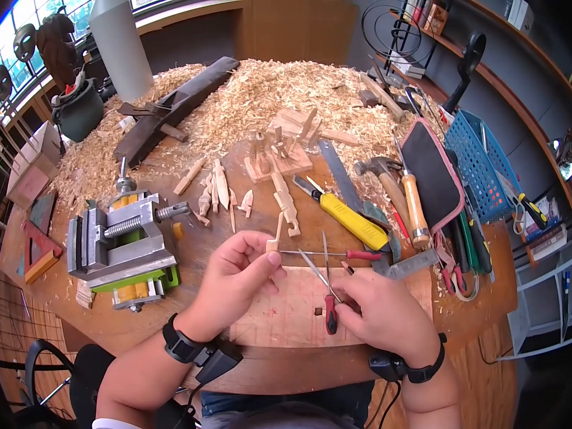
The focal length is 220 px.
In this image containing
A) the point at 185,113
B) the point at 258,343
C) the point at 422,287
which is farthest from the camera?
the point at 185,113

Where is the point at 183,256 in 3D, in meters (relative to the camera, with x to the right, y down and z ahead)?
(-0.159, 0.065, 0.313)

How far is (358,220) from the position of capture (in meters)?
0.331

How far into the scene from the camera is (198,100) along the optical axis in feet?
1.478

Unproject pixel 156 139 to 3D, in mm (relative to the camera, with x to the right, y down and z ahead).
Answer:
(-275, -161, 391)

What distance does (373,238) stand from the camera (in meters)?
0.314

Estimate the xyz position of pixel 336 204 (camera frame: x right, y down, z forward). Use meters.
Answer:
(0.081, -0.016, 0.344)

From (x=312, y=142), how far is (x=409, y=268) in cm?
29.7

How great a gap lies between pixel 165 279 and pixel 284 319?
0.601 feet

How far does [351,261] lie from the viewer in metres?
0.327

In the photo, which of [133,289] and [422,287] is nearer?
[133,289]

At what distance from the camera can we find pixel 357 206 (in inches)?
14.00

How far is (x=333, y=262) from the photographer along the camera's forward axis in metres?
0.320

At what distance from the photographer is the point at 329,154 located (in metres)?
0.411

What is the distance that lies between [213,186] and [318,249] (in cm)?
20.3

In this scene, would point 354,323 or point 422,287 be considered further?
point 422,287

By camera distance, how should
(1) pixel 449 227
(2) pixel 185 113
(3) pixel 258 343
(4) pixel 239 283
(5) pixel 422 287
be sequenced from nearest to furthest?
1. (4) pixel 239 283
2. (3) pixel 258 343
3. (5) pixel 422 287
4. (1) pixel 449 227
5. (2) pixel 185 113

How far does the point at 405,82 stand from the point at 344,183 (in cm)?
55.3

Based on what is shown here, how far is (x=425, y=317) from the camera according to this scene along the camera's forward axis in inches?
7.51

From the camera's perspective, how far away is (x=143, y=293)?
0.236 m

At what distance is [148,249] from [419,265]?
1.280ft

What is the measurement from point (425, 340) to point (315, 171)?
32.2 cm

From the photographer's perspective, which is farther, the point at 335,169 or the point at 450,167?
the point at 335,169
